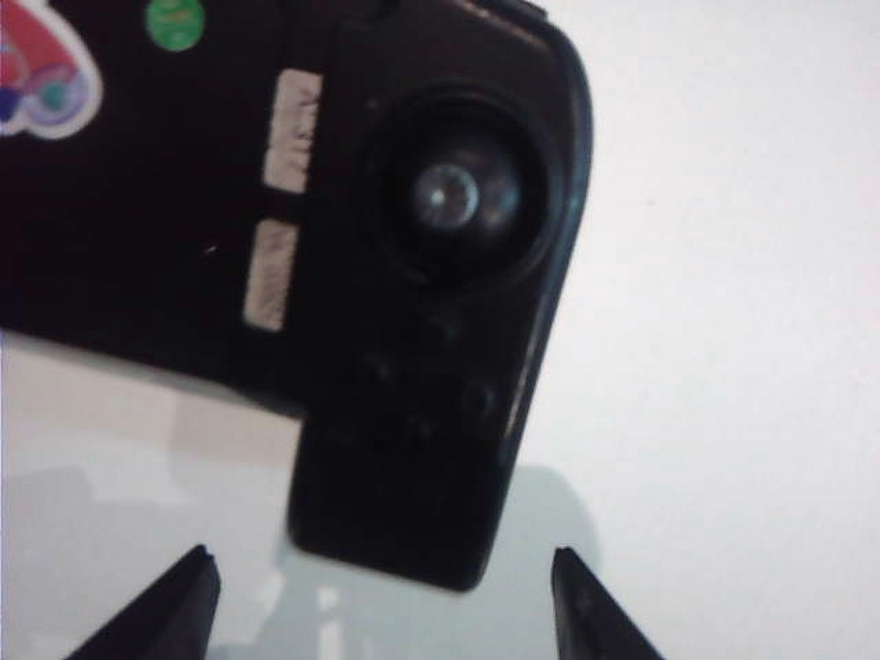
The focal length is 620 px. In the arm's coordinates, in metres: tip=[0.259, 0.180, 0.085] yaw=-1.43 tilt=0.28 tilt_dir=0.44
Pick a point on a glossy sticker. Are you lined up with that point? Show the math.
Glossy sticker: at (175, 21)
Where the gripper would land: (412, 493)
Offset right in the image ≈ -0.044 m
Offset up in the image ≈ 0.083 m
Image right, in the arm's axes = (cos(yaw), sin(yaw)) = (cos(-1.43), sin(-1.43)) = (0.140, -0.990)
Image up, in the arm's axes = (-sin(yaw), cos(yaw)) = (0.990, 0.140)
Move = offset right * image right + offset up * image up = -0.044 * (0.140, -0.990) + 0.083 * (0.990, 0.140) = (0.076, 0.055) m
Target = tip + move = (0.259, 0.180) + (0.076, 0.055) = (0.335, 0.235) m
Length of the move = sqrt(0.076^2 + 0.055^2) = 0.094 m
Lined up (within 0.02 m)? 0.094 >= 0.02, so no
